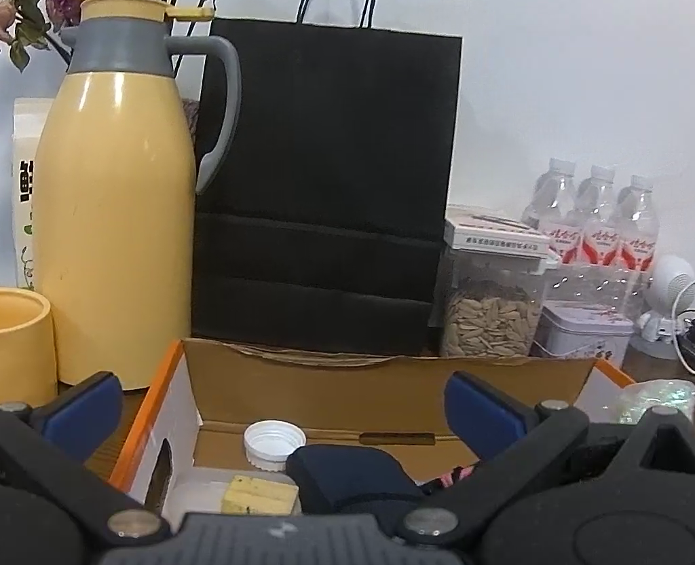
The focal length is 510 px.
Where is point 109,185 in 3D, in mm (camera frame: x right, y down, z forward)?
(-170, -69, 331)

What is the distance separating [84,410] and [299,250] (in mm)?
393

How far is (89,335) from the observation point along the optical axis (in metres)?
0.349

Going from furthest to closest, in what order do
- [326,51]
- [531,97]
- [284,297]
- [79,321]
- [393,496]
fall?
[531,97]
[284,297]
[326,51]
[79,321]
[393,496]

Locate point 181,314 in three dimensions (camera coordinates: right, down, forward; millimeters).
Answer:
(-138, 28, 409)

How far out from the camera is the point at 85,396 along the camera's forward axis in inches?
4.37

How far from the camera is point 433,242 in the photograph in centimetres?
49.1

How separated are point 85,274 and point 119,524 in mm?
329

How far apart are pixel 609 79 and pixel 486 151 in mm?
207

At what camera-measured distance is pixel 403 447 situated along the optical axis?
1.184ft

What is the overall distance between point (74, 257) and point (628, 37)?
2.281 feet

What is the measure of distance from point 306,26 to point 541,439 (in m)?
0.465

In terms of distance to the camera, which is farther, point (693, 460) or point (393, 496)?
point (393, 496)

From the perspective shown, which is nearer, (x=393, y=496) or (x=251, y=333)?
(x=393, y=496)

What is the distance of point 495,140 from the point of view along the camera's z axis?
58.5 centimetres

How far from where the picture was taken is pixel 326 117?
471 mm

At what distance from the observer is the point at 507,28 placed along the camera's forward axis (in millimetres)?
546

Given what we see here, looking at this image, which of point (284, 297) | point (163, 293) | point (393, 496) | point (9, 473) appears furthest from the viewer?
point (284, 297)

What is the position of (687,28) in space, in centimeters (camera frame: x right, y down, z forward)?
(50.8, -34.9, 54.3)

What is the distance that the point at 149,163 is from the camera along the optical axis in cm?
34.5

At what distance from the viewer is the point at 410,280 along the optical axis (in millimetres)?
502

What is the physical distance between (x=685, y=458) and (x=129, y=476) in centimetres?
19.8

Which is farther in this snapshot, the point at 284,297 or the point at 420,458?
the point at 284,297
